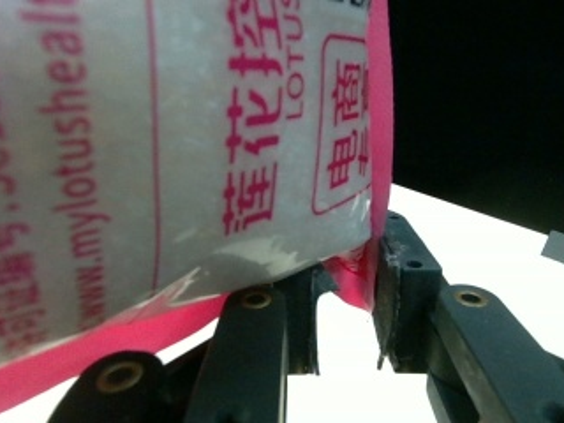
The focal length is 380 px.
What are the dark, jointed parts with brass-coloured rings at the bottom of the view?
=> The gripper's fingers.
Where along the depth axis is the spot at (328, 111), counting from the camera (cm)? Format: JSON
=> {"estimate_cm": 6.6}
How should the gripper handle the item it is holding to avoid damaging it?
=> Grip gently and avoid tearing it.
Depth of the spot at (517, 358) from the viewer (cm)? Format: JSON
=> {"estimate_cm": 5.4}
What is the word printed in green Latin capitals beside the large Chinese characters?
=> It is LOTUS, but printed in pink, not green.
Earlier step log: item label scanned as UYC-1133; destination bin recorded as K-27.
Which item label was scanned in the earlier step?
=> UYC-1133
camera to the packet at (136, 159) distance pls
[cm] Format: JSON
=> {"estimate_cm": 5.2}
